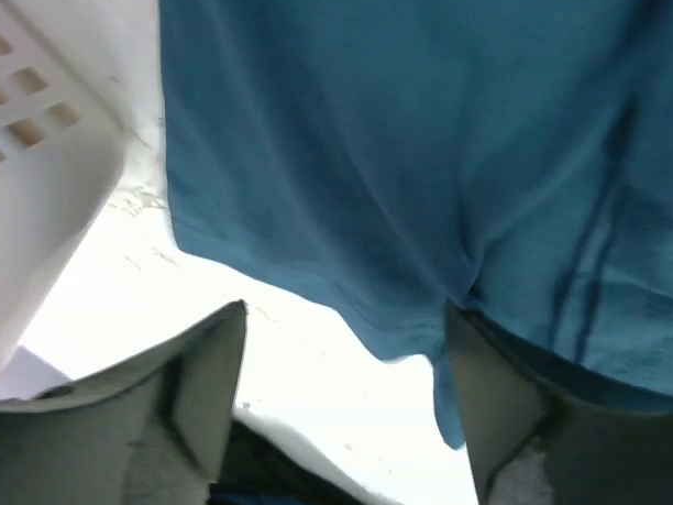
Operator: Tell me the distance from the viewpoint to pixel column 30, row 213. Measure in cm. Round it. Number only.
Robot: 10
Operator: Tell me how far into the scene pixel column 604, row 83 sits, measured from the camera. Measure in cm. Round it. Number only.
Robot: 9
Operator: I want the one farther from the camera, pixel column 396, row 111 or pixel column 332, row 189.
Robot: pixel column 332, row 189
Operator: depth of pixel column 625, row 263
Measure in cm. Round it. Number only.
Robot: 11
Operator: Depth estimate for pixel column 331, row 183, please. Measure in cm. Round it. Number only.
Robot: 13
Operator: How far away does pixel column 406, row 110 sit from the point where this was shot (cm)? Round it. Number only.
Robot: 11
